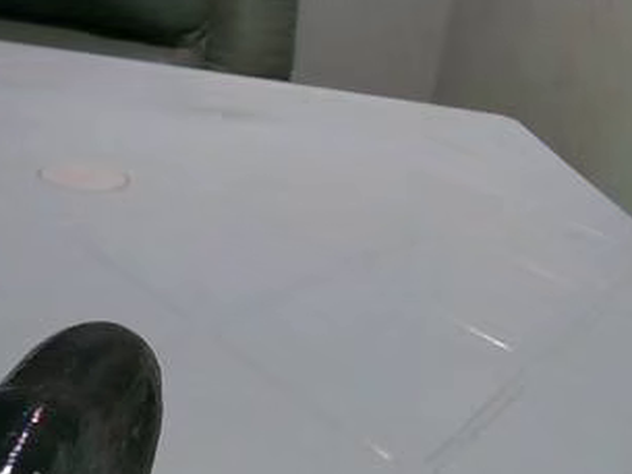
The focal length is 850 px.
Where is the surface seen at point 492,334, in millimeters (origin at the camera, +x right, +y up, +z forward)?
(81, -44, 385)

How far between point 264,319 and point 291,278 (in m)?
0.052

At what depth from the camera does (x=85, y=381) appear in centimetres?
8.4

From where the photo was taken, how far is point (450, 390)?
12.88 inches

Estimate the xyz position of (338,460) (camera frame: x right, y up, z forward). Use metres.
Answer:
(0.007, -0.072, 0.269)

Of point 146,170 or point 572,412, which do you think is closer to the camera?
point 572,412

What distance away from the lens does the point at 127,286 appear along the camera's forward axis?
367 mm

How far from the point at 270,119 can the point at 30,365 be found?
0.651 m

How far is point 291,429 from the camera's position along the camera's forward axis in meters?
0.283

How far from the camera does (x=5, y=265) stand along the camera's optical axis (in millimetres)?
365

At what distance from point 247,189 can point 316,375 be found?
0.753 ft

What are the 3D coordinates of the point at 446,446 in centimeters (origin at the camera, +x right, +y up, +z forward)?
(4.5, -7.2, 28.8)

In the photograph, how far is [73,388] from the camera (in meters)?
0.081

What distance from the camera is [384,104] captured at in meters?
0.851

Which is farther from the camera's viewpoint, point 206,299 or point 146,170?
point 146,170

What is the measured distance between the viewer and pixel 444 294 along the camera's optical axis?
0.420 meters

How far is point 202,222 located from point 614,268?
251mm

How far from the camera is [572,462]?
0.290 metres

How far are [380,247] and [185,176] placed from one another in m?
0.137

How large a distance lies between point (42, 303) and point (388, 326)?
0.145 metres
